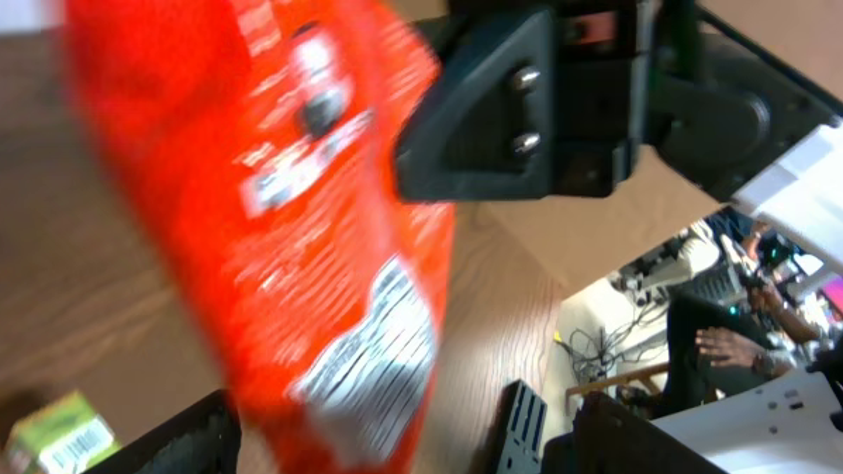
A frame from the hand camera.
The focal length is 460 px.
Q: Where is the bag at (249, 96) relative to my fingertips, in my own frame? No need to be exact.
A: 3 centimetres left, 6 centimetres up, 1 centimetre forward
